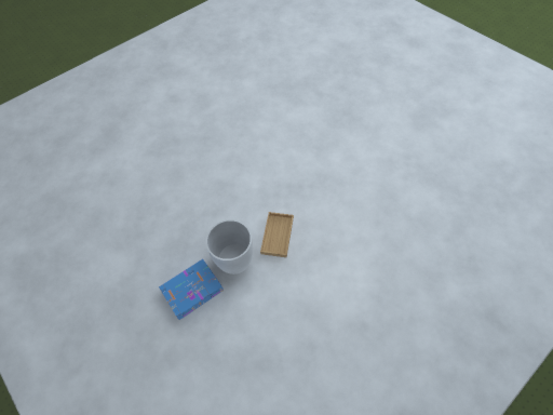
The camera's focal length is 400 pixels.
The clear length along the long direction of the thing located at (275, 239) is 74 mm.
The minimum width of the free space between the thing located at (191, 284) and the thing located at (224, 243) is 12 mm.
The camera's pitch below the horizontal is 58 degrees.
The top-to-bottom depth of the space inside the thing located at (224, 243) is 67 mm.
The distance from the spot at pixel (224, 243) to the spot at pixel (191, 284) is 86 mm.
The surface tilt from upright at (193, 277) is 90 degrees.
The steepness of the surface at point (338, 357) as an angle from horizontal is 0 degrees.
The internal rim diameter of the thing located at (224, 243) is 66 mm.
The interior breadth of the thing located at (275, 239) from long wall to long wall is 40 mm.
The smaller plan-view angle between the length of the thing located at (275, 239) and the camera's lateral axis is 80 degrees.
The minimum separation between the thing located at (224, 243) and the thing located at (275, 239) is 15 mm.
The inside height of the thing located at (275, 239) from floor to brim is 8 mm.
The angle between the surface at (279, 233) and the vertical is 90 degrees.
